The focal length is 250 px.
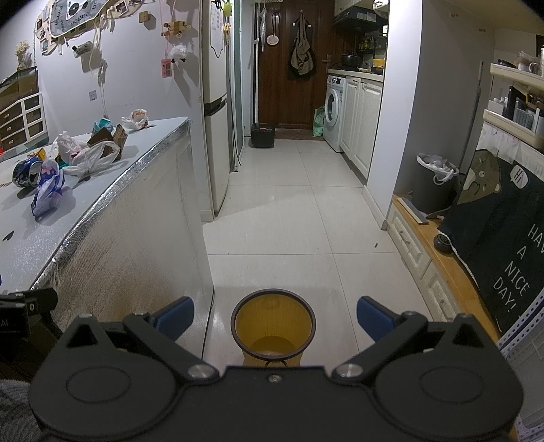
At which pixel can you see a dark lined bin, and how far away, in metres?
(434, 179), 1.093 metres

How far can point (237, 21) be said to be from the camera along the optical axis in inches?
59.36

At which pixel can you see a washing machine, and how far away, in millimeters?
[335,102], 2398 millimeters

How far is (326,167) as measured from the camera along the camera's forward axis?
7.543 ft

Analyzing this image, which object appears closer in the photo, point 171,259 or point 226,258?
point 171,259

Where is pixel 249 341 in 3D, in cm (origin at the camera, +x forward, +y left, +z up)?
(85.7, 10.5, -37.7)

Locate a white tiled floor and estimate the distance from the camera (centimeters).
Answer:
(292,211), 167.6 centimeters

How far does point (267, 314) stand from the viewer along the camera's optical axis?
0.871m

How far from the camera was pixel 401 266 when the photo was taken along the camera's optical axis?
1.287m

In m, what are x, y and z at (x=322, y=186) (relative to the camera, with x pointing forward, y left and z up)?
(1.981, -0.351, 0.400)

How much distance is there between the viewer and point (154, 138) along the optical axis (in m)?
0.496

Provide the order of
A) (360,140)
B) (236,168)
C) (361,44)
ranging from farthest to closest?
(361,44), (236,168), (360,140)

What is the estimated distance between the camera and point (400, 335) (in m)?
0.072

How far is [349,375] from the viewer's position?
55 millimetres

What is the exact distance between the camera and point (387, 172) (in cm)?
145.2

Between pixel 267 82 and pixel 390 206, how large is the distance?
2.387 meters

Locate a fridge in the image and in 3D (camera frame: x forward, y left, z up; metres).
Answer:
(214, 112), at (1.263, 0.356, 0.690)

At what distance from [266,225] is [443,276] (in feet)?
3.372

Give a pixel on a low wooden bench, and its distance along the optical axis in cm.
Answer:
(442, 258), 95.9 cm

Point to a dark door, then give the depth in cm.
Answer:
[289,61], 265.1 cm

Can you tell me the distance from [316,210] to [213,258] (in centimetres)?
77.3

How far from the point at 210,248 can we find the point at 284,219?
0.510 m
